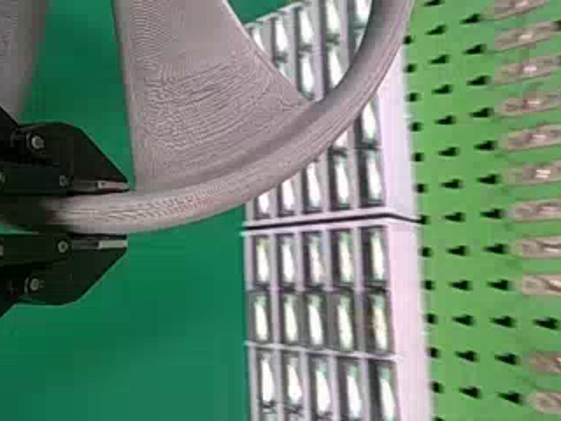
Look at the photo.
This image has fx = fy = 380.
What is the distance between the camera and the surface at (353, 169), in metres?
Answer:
0.491 metres
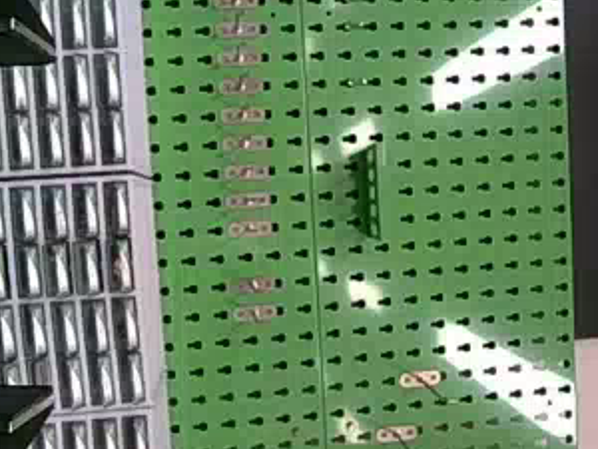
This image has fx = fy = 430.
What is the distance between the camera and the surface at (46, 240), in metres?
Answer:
0.559 metres
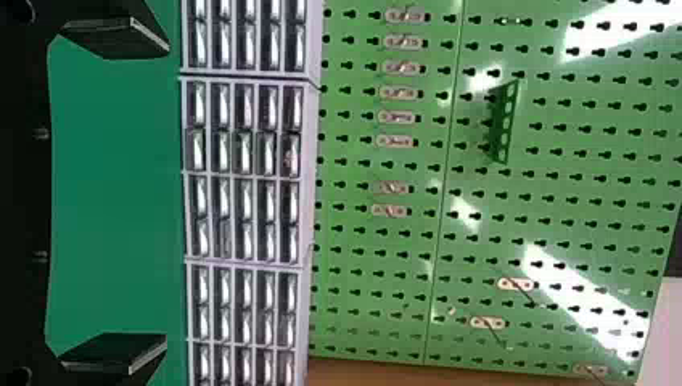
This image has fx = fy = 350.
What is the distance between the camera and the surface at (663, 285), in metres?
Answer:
0.840 metres
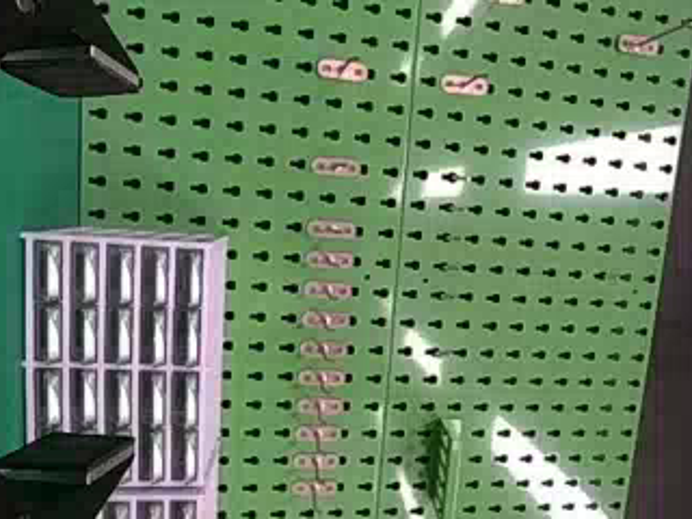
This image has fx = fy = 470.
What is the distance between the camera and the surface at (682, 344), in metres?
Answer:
0.930 metres
